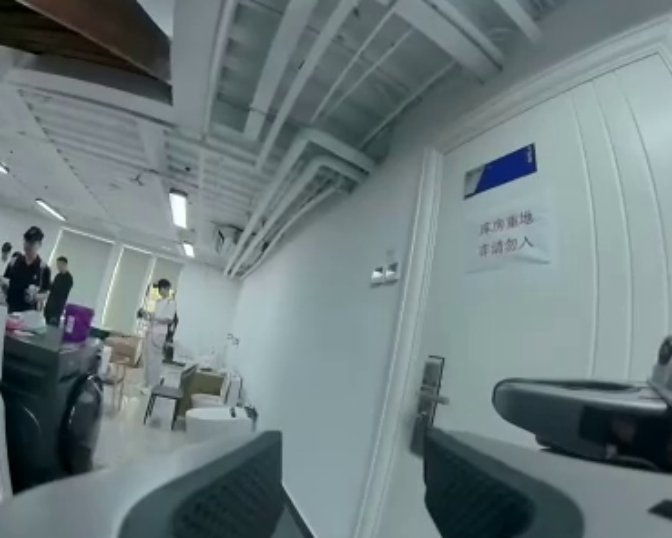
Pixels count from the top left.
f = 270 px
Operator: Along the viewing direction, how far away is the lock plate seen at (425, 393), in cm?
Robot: 81 cm.
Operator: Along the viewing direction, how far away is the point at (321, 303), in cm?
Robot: 182 cm.
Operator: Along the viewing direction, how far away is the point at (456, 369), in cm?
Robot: 75 cm.
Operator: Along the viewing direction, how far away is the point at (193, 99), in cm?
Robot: 149 cm.
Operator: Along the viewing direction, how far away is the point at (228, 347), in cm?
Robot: 467 cm.
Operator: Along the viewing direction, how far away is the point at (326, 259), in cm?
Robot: 198 cm.
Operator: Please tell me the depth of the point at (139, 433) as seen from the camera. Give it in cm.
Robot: 219 cm.
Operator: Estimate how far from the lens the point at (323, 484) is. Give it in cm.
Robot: 114 cm.
